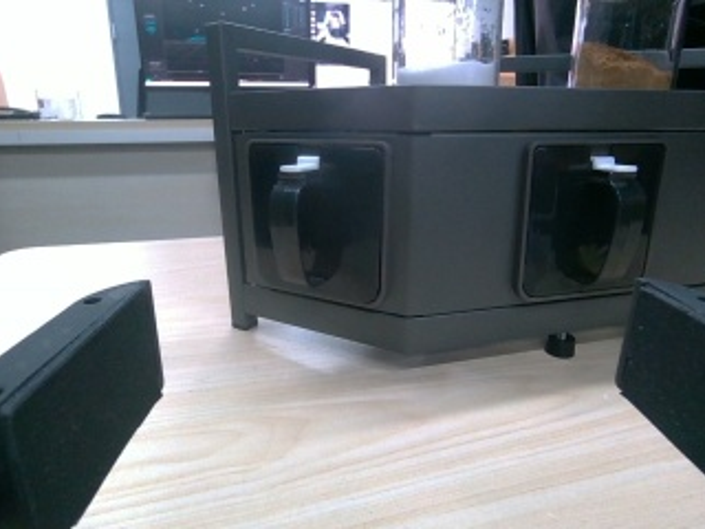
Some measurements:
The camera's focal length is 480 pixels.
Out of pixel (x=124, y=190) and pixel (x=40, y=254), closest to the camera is pixel (x=40, y=254).
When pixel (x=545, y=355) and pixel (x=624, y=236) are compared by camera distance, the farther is pixel (x=545, y=355).
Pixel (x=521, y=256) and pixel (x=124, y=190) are 60 inches apart.
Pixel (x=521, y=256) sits 6 inches from the camera.
